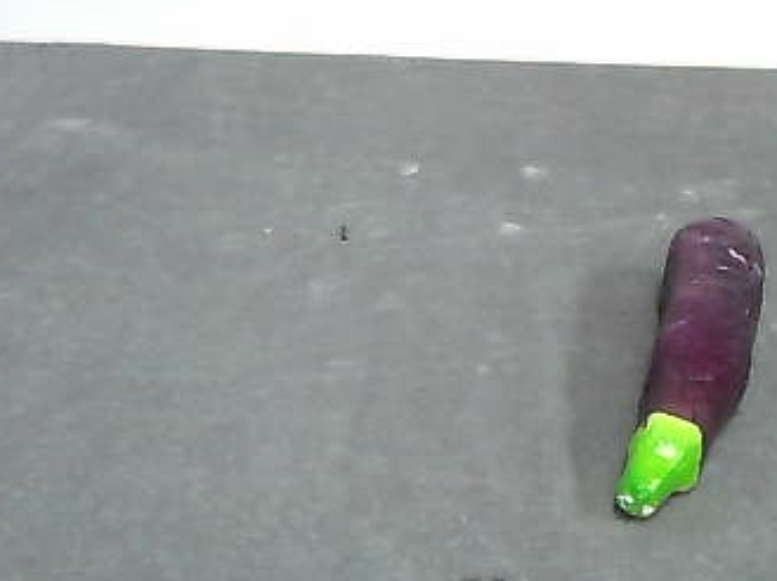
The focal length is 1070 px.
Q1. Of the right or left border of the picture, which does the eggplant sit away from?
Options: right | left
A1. left

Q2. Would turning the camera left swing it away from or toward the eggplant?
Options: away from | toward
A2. away from

